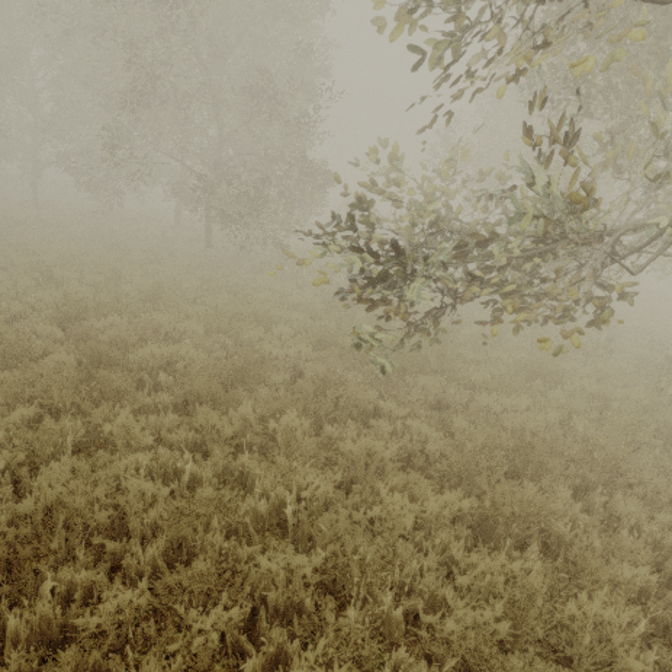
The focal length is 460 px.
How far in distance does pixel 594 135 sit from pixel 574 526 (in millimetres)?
4388

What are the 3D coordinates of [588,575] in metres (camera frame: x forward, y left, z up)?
(3.82, -2.03, -1.96)

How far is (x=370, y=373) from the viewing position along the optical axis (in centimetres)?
859

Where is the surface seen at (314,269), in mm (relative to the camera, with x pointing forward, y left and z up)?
(16419, 840, 2262)

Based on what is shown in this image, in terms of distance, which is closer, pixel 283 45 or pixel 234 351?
pixel 234 351

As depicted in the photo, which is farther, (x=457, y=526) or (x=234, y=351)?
(x=234, y=351)

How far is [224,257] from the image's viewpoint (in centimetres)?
1677

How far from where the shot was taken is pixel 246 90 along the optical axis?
17.1 m

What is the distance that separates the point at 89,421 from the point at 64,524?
5.88 feet

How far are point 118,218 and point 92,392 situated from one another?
21975 mm

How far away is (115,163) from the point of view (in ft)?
52.4

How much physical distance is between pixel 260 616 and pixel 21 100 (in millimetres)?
29585

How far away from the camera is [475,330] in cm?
1193

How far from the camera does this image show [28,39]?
2371 centimetres

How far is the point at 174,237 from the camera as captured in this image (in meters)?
21.2

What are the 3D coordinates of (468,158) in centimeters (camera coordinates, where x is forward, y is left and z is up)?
(748, -194, 263)

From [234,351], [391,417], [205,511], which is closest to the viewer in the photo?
[205,511]

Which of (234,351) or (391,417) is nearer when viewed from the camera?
(391,417)

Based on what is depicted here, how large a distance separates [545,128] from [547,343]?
2018 cm

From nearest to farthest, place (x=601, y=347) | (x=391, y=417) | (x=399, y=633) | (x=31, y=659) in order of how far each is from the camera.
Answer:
1. (x=31, y=659)
2. (x=399, y=633)
3. (x=391, y=417)
4. (x=601, y=347)

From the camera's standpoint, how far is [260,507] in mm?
4308

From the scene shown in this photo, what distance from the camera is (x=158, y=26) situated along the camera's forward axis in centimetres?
1370

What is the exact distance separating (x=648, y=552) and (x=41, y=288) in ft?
38.8
